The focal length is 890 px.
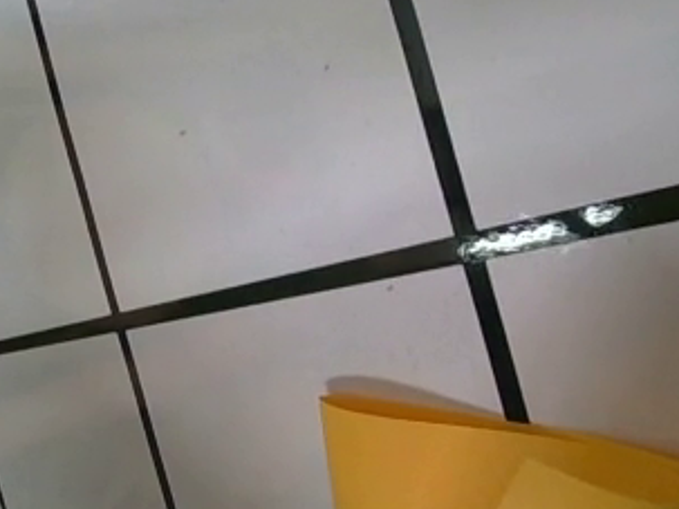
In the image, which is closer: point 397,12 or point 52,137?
point 397,12

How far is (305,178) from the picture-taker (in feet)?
0.464

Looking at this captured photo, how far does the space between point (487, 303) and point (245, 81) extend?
56 millimetres

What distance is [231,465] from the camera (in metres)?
0.175

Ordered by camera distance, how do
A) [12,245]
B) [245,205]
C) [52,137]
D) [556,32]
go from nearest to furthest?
[556,32] < [245,205] < [52,137] < [12,245]

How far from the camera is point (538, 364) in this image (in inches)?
4.63

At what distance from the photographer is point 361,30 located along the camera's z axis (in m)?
0.126

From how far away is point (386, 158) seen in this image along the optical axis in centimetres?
12.8

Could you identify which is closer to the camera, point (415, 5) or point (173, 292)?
point (415, 5)

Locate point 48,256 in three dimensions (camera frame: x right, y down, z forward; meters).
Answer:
(-0.070, 0.000, 0.211)

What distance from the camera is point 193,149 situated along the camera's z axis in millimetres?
161

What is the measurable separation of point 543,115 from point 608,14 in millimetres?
15

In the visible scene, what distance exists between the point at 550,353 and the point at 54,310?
139mm

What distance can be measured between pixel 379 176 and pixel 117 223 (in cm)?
7.6

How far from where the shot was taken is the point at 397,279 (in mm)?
132

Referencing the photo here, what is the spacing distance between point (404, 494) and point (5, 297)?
0.139m

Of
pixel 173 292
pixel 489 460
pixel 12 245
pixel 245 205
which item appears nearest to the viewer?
pixel 489 460

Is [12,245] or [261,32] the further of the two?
[12,245]

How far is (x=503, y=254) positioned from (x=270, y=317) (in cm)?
5.2

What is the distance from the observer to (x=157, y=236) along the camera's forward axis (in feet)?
0.577

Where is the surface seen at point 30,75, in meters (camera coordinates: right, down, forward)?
(-0.070, -0.041, 0.198)

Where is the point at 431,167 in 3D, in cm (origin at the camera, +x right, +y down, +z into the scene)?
(1.3, -1.2, 12.3)

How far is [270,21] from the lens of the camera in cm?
13.9
